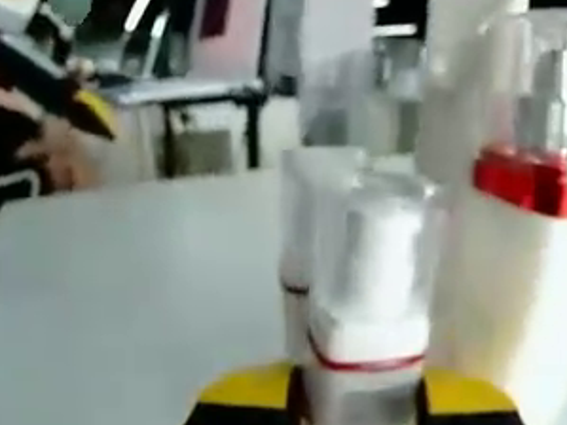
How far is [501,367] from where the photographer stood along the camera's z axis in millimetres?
92

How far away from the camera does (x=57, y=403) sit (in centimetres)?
16.7

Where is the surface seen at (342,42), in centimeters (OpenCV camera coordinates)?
(62.4, -193.9, 428.2)

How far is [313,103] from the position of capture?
14.279 ft

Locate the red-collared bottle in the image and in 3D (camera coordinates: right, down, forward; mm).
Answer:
[537,260], at (59, 12, 80)

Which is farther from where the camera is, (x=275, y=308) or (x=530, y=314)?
(x=275, y=308)

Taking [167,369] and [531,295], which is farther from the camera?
[167,369]

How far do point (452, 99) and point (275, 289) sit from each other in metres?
0.197

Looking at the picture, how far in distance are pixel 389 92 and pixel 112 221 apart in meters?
3.432

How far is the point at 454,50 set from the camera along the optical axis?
126 mm

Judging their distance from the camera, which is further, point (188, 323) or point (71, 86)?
point (71, 86)

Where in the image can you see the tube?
[475,61]

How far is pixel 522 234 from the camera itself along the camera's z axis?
8.3 cm

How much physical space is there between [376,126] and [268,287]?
359.4cm

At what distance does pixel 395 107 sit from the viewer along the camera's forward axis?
3469 mm

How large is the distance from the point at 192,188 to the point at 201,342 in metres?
0.343

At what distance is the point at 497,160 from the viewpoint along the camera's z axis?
93mm

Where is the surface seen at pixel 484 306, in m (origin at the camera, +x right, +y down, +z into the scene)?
(0.052, 0.026, 0.095)

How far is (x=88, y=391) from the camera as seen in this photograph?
0.178 meters
